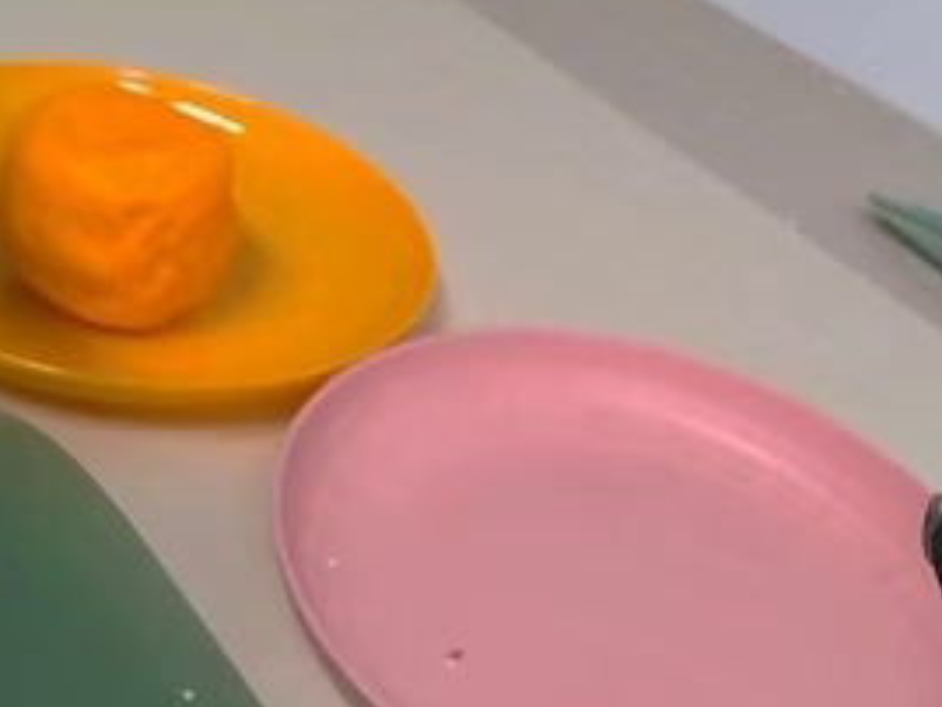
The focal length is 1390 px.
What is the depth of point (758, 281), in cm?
52.3
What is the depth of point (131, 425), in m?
0.372
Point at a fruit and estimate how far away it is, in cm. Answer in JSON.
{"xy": [113, 190], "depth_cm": 37.1}
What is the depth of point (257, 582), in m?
0.334
